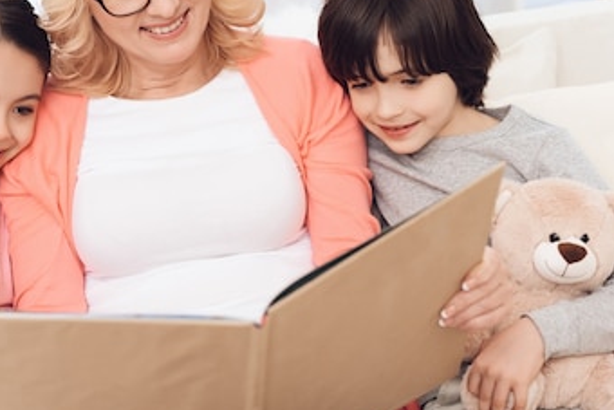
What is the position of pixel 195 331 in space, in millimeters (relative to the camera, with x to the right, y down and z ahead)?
(-97, 110, 1127)

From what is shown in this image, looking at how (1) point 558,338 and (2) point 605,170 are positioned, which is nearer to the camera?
(1) point 558,338

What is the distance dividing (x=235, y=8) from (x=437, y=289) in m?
0.56

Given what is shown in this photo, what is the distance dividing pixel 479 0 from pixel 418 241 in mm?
2562

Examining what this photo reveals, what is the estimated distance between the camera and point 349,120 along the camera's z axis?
1.70 m

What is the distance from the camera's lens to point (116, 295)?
161 cm

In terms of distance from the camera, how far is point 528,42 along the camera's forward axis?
2.00 metres

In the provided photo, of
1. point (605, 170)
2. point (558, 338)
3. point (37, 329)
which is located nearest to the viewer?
point (37, 329)

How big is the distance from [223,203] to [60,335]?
20.1 inches

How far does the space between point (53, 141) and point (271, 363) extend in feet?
1.90

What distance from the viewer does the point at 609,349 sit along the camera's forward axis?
5.18 ft

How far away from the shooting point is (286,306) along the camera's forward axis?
113cm

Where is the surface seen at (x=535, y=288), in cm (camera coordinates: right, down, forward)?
(28, 10, 161)

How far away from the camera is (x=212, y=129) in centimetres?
166

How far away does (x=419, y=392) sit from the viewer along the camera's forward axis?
142cm

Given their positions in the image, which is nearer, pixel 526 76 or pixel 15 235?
pixel 15 235

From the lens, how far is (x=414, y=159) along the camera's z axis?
1727 millimetres

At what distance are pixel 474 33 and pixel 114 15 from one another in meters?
0.46

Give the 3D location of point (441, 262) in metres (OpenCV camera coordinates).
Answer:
(0.13, 0.06, 1.29)

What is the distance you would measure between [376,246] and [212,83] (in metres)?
0.59

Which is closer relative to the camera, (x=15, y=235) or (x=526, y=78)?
(x=15, y=235)

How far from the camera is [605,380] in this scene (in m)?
1.57

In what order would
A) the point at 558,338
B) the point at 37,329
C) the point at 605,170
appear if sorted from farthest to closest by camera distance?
1. the point at 605,170
2. the point at 558,338
3. the point at 37,329
